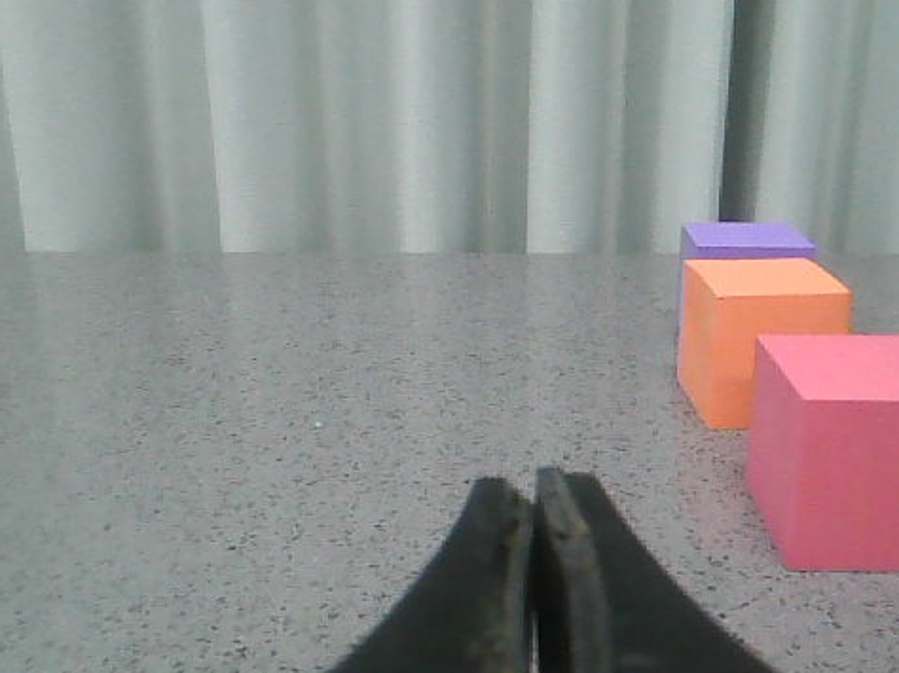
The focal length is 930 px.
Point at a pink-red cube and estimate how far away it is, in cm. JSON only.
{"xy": [873, 435], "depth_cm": 28.5}
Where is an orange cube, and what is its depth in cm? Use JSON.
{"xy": [738, 300], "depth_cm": 38.6}
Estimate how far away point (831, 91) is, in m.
0.712
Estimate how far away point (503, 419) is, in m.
0.413
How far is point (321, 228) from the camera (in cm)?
72.3
